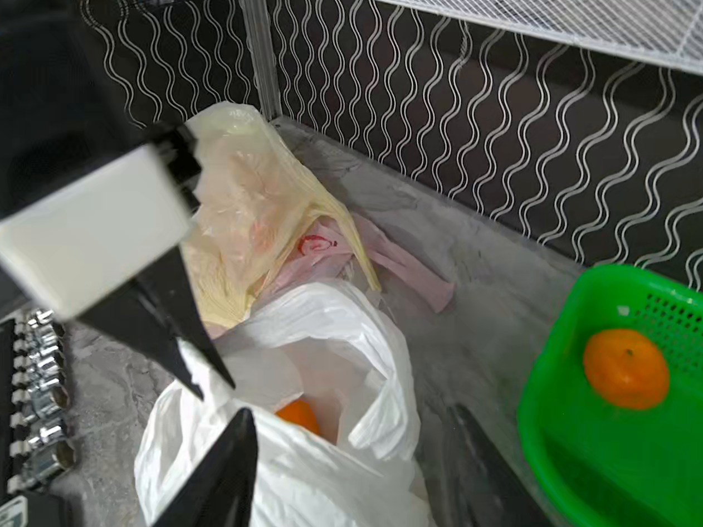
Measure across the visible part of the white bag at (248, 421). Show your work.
Real size ≈ 13.3 cm
Edge pixels: (147, 423), (417, 418)
Size in the image = √((417 - 147)² + (423 - 418)²) = 270 px
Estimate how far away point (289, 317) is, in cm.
19.7
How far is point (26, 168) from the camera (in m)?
0.064
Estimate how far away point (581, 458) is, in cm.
36.9
